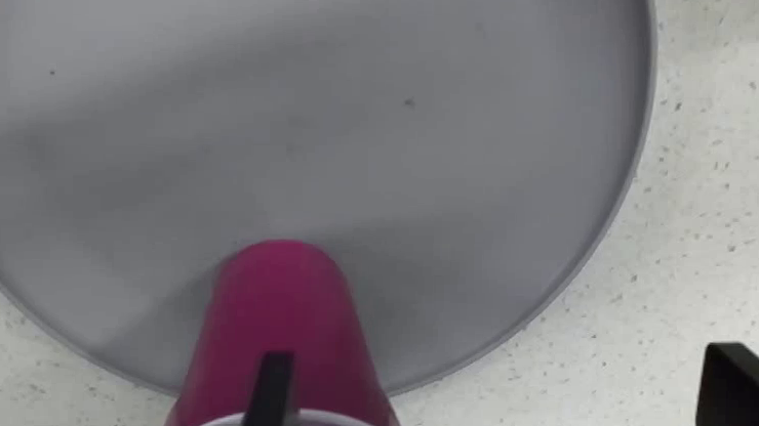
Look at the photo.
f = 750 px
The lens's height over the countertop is 28 cm.
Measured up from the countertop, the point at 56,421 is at 0 cm.
